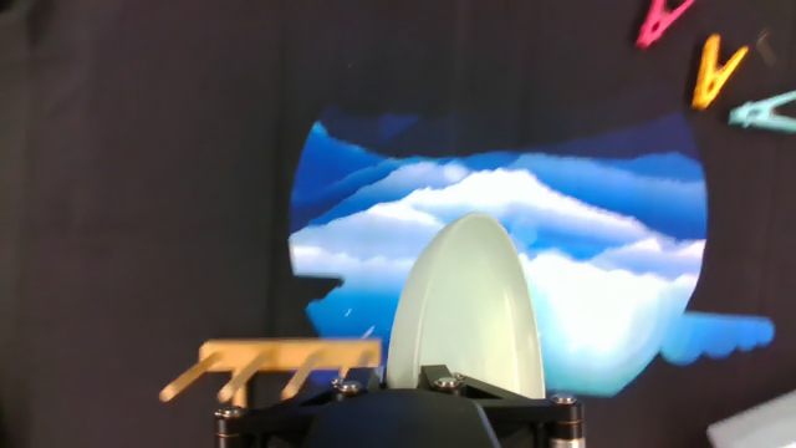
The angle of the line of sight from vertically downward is 3 degrees.
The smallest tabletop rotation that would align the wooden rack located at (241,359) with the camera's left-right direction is 0 degrees.
